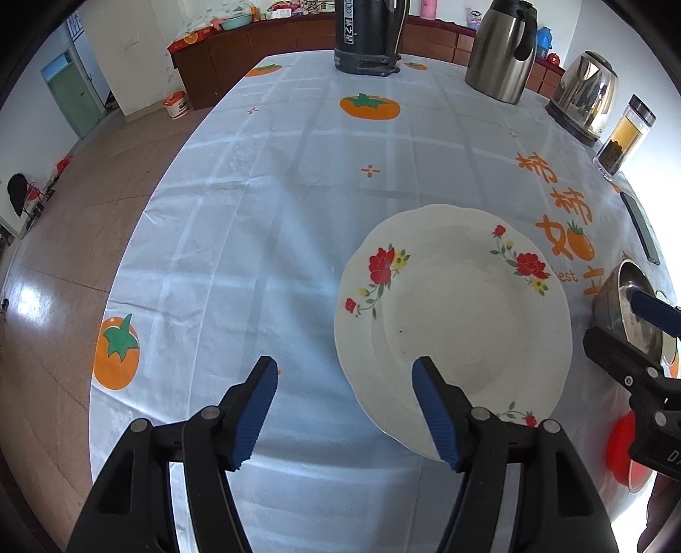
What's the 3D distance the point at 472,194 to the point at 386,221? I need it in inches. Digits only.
5.5
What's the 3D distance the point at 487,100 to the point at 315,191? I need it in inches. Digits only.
16.6
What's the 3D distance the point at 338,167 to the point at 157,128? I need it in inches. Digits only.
118.7
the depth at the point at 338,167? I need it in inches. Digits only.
10.2
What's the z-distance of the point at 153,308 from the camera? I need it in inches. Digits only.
8.0
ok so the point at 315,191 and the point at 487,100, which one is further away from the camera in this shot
point at 487,100
